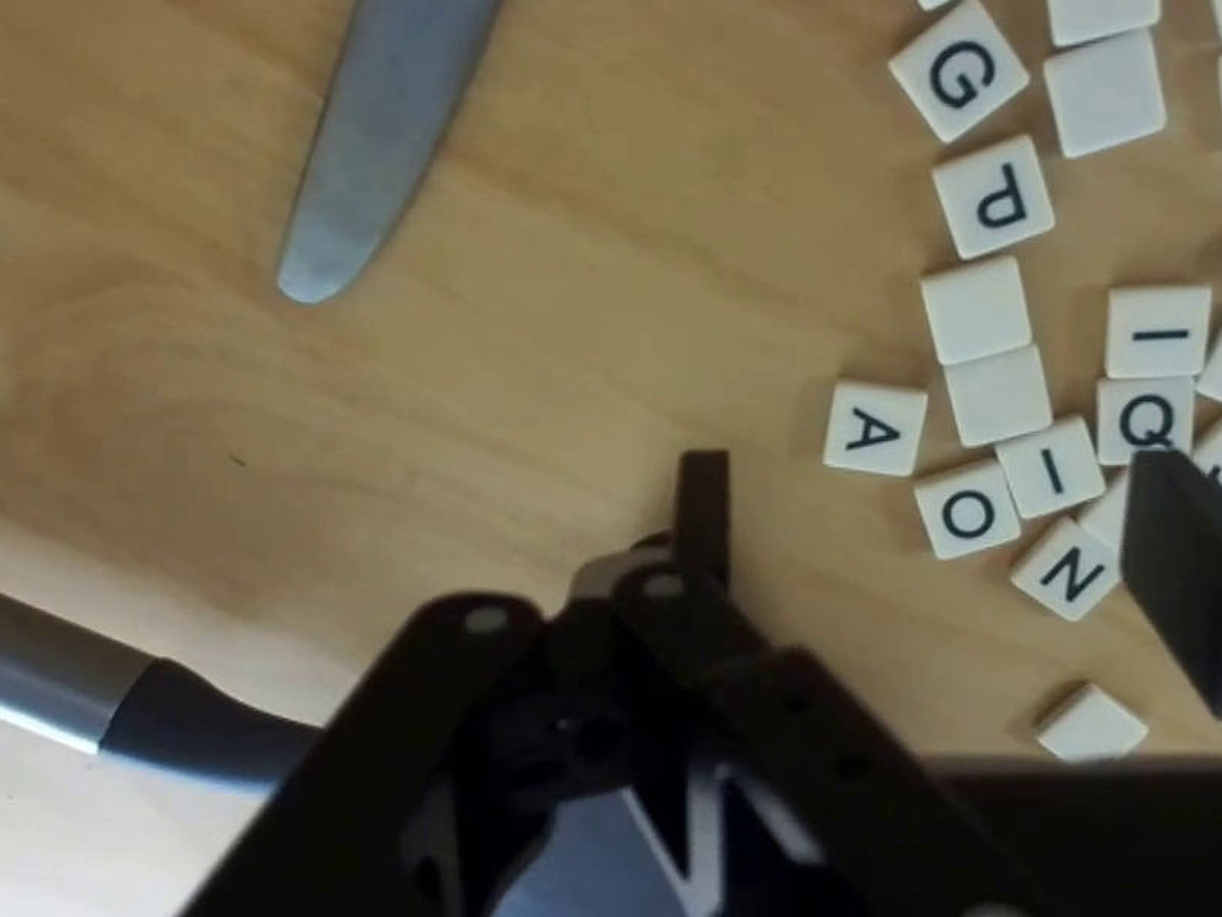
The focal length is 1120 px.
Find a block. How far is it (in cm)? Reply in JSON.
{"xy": [876, 429], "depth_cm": 22.6}
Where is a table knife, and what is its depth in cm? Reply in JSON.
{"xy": [412, 48], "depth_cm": 20.0}
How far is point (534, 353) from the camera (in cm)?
22.6
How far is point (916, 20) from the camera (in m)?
0.198
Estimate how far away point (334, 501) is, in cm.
24.2
